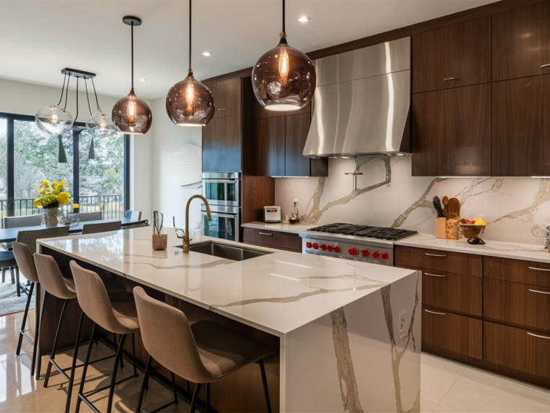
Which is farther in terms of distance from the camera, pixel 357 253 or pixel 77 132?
pixel 77 132

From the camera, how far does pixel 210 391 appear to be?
2.12 m

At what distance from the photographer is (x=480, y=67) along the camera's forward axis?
285 centimetres

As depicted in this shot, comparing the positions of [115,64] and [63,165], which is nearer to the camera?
[115,64]

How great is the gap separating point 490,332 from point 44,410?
2864 millimetres

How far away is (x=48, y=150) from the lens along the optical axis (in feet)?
18.8

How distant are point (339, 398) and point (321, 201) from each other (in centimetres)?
301

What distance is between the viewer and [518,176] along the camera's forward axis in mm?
2748

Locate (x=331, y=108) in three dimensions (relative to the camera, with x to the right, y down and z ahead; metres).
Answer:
(0.54, -0.93, 3.68)

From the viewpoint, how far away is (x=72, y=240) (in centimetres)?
284

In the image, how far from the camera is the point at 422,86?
315cm

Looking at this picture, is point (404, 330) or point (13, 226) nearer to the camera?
point (404, 330)

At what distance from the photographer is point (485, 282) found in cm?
265

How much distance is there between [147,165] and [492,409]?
593cm

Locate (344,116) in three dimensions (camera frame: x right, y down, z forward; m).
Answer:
(0.64, -0.83, 3.57)

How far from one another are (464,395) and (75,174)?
580 cm

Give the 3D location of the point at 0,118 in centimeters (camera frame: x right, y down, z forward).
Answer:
(-375, -120, 531)

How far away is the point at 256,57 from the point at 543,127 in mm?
2709

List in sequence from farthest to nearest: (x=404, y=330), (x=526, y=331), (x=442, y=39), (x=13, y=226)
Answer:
(x=13, y=226) > (x=442, y=39) > (x=526, y=331) > (x=404, y=330)

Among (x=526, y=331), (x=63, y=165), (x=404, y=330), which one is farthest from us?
(x=63, y=165)

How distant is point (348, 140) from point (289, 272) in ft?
6.37

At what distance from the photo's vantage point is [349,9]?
2.91 m

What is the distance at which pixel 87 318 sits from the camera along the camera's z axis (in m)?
3.02
